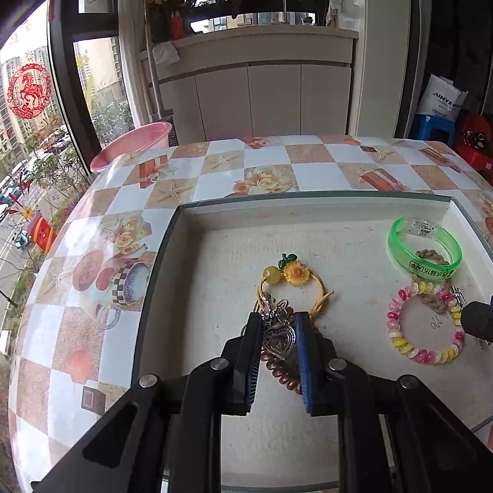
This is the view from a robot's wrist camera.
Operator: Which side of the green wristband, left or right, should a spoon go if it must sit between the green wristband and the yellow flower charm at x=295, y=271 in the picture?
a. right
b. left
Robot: b
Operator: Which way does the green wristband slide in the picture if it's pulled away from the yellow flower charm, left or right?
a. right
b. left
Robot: a
